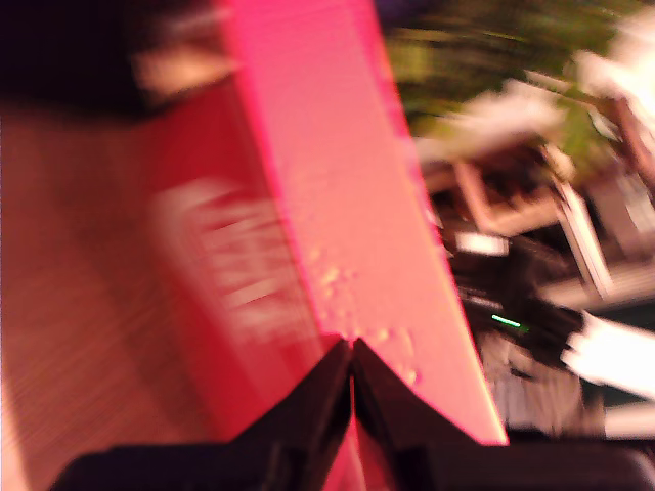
Quick one: depth of the spot at (446, 368)? It's roughly 13.4 centimeters from the lens.
As seen in the photo, which lies farther from the camera: the spot at (321, 407) or the spot at (528, 337)? The spot at (528, 337) is deeper.
Give the range difference of the spot at (417, 223) relative to the spot at (374, 368). 3.1 centimeters behind.
